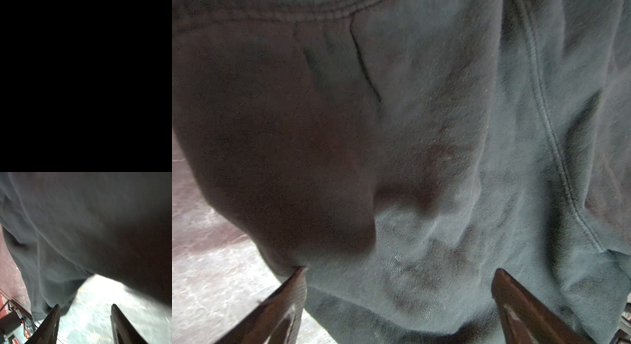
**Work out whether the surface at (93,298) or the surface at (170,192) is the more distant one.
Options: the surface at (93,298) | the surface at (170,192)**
the surface at (93,298)

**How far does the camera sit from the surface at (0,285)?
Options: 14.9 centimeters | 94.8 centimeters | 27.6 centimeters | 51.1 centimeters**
51.1 centimeters

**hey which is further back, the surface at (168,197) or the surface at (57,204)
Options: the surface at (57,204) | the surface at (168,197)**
the surface at (57,204)

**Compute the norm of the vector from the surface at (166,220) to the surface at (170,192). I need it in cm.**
1.7 centimeters

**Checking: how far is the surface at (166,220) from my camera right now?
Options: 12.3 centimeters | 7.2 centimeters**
7.2 centimeters

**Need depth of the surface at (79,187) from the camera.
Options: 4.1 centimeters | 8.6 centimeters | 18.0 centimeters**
8.6 centimeters

